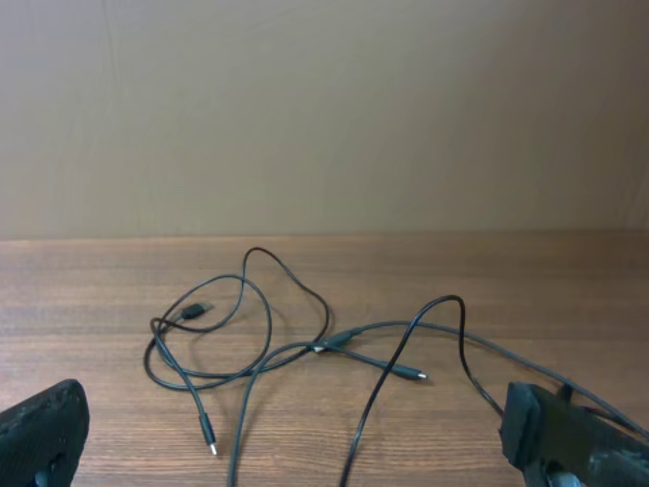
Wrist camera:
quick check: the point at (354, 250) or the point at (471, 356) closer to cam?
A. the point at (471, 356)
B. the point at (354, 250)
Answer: A
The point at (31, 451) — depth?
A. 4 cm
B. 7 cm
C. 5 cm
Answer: B
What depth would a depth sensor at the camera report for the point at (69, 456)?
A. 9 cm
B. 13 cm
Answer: A
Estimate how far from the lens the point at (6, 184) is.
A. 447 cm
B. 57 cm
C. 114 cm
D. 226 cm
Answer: B
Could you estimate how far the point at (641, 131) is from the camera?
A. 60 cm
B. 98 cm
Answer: A
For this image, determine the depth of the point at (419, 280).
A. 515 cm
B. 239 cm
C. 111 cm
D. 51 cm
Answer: D
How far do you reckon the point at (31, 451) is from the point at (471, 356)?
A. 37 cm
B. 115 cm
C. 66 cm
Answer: A
